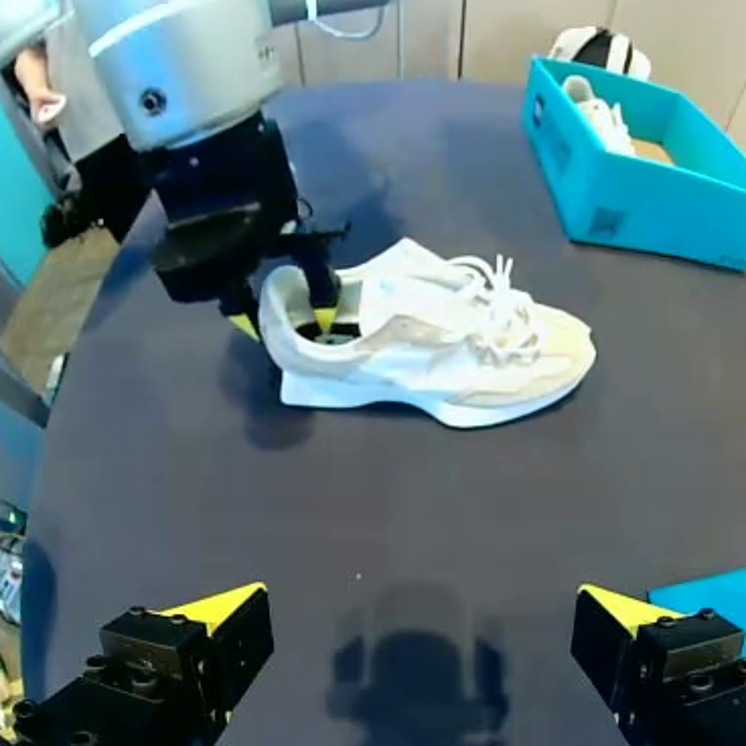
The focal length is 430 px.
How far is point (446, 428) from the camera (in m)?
0.372
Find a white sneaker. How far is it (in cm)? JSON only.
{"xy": [436, 335], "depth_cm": 29.4}
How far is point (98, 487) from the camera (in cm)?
34.2
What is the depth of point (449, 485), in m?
0.352
